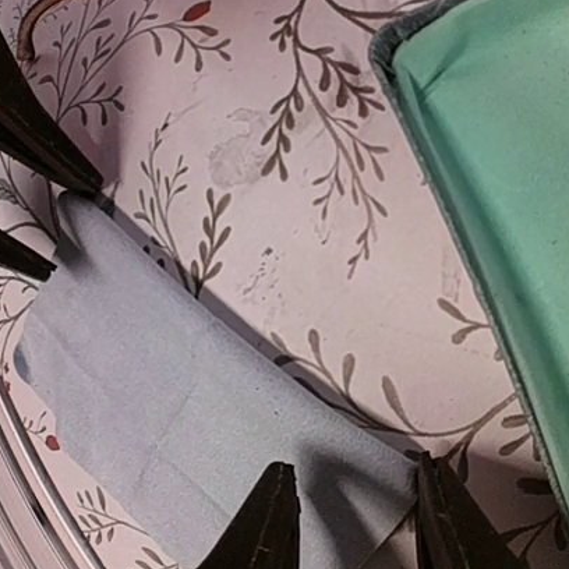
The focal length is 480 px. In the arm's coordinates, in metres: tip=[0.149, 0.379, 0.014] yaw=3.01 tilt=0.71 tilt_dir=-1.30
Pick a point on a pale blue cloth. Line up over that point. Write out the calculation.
Pale blue cloth: pixel (172, 410)
Where the gripper would land: (362, 474)
Gap right in the picture: about -0.054 m
Gap up in the picture: about 0.011 m
Picture right, in the arm's axes = (cos(yaw), sin(yaw)) = (cos(3.01), sin(3.01)) = (-0.991, 0.131)
Picture up, in the arm's axes = (-sin(yaw), cos(yaw)) = (-0.131, -0.991)
Move = gap right * picture right + gap up * picture up = -0.054 * (-0.991, 0.131) + 0.011 * (-0.131, -0.991) = (0.052, -0.018) m
Goal = tip + move = (0.149, 0.379) + (0.052, -0.018) = (0.201, 0.361) m
Length of the move = sqrt(0.052^2 + (-0.018)^2) = 0.055 m
Lined up already (within 0.02 m)? 0.055 >= 0.02, so no
